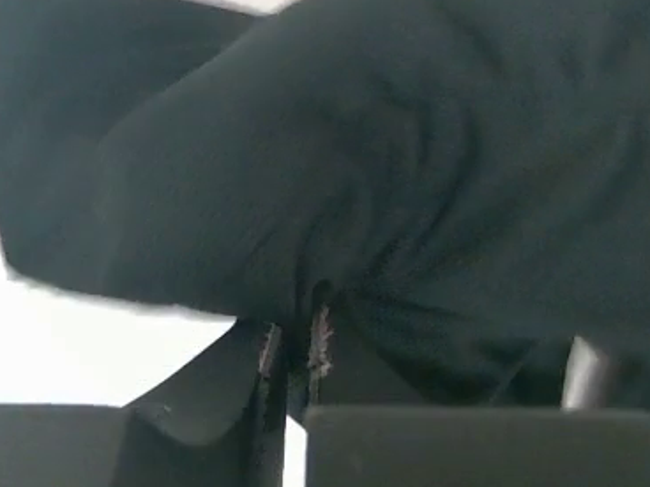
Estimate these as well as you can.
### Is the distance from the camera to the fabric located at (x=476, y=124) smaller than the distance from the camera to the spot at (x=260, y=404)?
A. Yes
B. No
B. No

